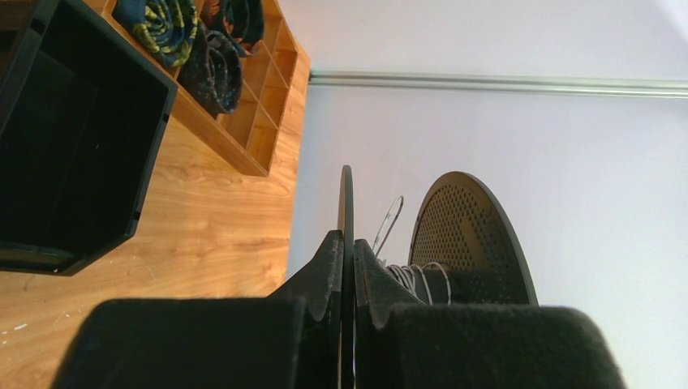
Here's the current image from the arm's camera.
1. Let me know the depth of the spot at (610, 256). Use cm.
It's about 77.9 cm away.
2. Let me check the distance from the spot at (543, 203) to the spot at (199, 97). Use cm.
~76.6 cm
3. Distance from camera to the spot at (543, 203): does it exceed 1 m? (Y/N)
N
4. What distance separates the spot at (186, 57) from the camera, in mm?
It's roughly 357 mm from the lens.
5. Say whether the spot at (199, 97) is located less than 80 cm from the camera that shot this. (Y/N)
Y
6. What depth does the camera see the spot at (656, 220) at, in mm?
The camera is 769 mm from the spot at (656, 220).
